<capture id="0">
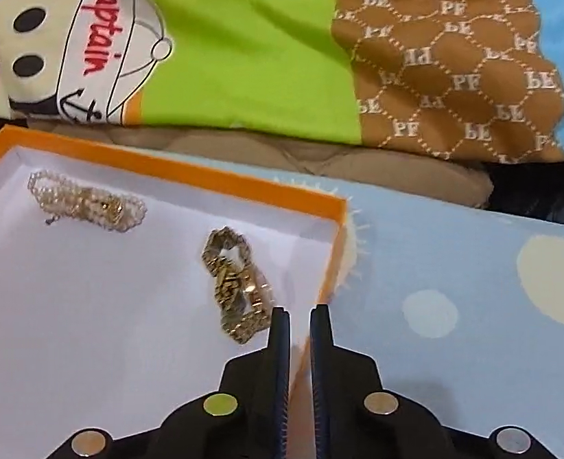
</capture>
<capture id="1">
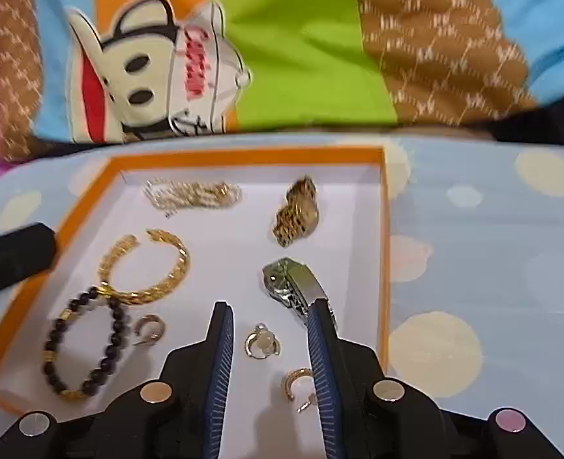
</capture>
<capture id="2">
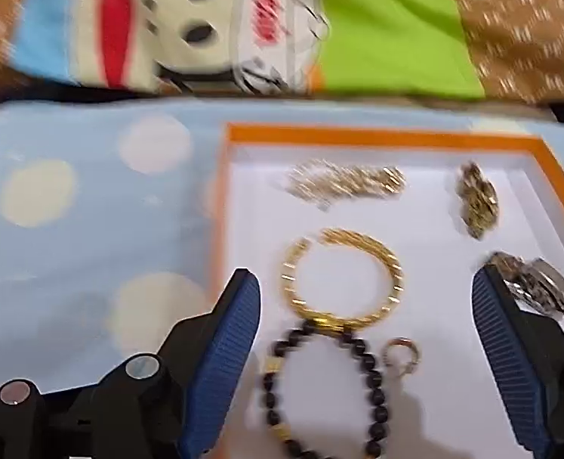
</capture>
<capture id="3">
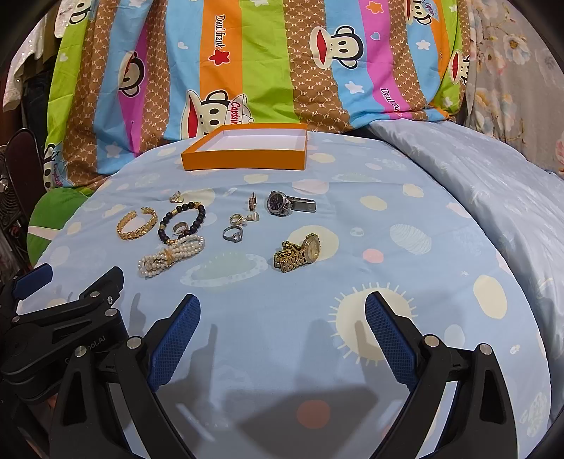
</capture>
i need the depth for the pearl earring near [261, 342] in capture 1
Approximately 19.9 centimetres

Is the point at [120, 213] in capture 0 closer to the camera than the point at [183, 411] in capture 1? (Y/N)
N

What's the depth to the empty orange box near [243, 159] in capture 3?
Approximately 32.0 centimetres

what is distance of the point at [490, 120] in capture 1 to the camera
Approximately 36.4 centimetres

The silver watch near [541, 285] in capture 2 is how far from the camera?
Approximately 21.6 centimetres

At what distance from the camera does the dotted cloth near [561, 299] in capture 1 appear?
Approximately 18.0 centimetres

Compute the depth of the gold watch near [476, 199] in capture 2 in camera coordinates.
Approximately 26.1 centimetres

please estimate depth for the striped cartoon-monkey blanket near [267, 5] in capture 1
Approximately 36.0 centimetres

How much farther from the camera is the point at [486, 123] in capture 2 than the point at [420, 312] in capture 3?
17.0 centimetres

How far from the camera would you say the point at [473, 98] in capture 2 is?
Approximately 38.6 centimetres

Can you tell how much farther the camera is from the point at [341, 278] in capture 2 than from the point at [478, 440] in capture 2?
Approximately 5.4 centimetres

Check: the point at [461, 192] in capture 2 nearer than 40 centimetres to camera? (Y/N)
Y

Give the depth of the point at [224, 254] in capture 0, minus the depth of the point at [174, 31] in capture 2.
-13.5 centimetres

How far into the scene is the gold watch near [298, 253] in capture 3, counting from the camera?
Approximately 17.8 centimetres

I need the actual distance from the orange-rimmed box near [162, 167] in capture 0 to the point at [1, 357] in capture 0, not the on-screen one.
Approximately 12.1 centimetres

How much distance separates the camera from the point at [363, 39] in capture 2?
Approximately 37.5 centimetres

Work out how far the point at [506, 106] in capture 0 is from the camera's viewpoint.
Approximately 22.1 centimetres

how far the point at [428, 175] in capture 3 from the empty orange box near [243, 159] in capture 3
Approximately 33.4 centimetres

